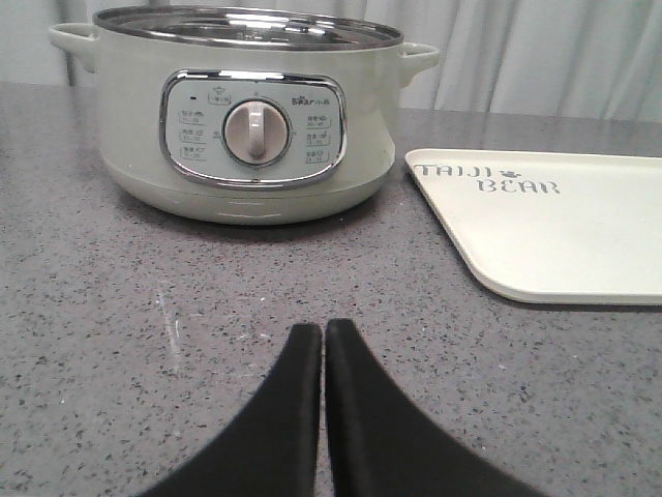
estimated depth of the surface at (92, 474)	7.9 in
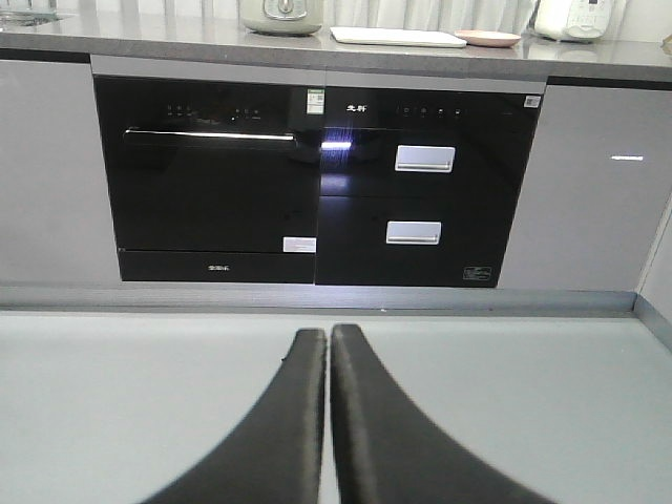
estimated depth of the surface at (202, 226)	60.7 in
